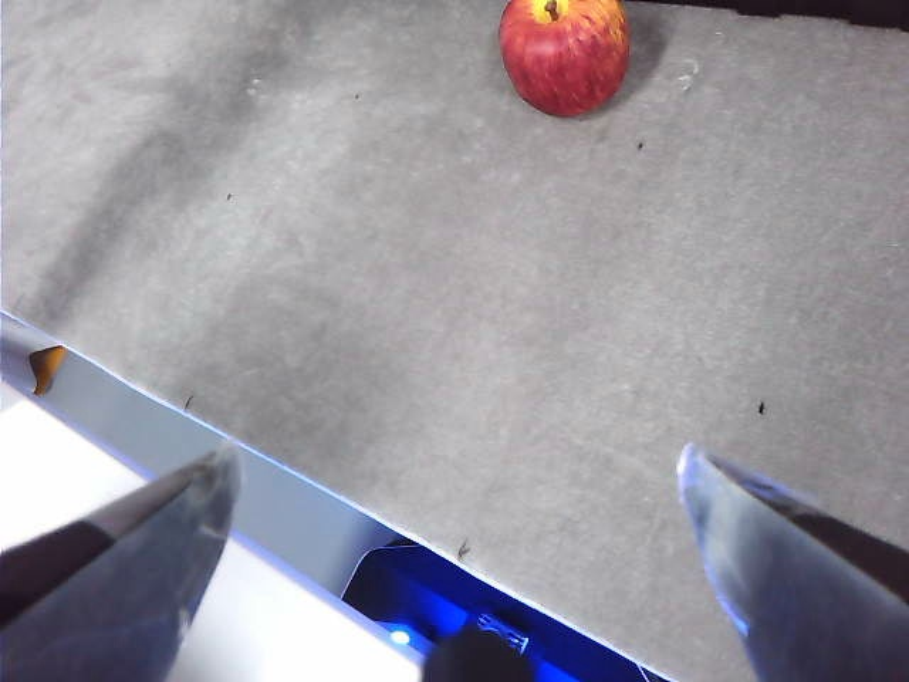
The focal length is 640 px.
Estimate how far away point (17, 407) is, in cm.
49.4
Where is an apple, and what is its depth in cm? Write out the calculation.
Location: (563, 46)
Edge pixels: (503, 58), (628, 58)
Apparent size = 628 - 503 = 125 px
True size: about 7.1 cm
Depth = focal length * true size / apparent size = 640 * 7.1 / 125 = 36.4 cm
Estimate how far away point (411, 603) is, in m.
1.019
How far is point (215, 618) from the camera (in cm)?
37.3
